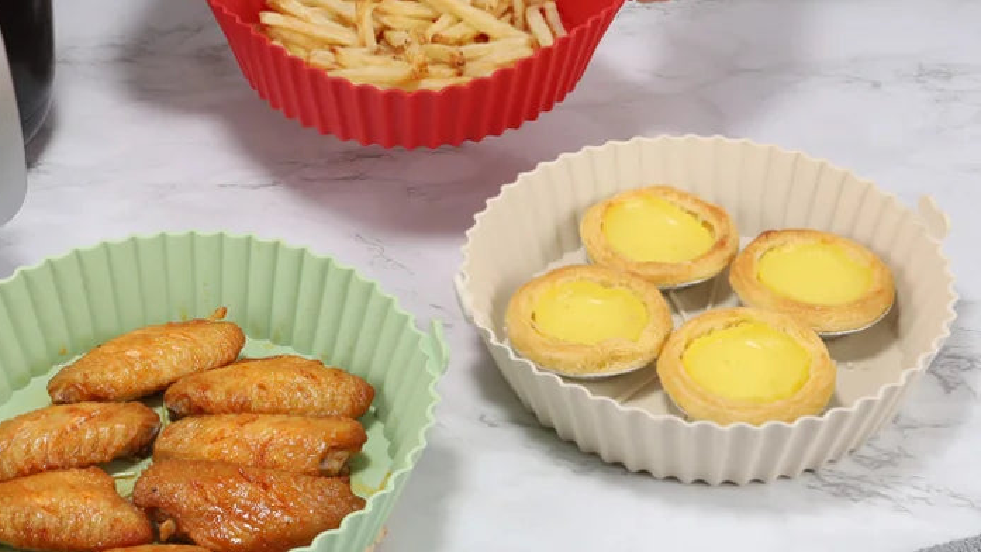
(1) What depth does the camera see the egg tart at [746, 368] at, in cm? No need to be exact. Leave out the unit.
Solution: 88
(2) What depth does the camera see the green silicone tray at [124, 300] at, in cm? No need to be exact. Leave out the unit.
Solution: 91
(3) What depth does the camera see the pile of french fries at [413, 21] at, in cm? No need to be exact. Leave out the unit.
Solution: 105
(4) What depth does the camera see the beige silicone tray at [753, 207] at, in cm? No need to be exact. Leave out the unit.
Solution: 100
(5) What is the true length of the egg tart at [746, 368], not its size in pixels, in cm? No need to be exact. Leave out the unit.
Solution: 7
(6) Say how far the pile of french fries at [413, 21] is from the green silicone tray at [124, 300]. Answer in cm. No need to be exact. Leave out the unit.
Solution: 21
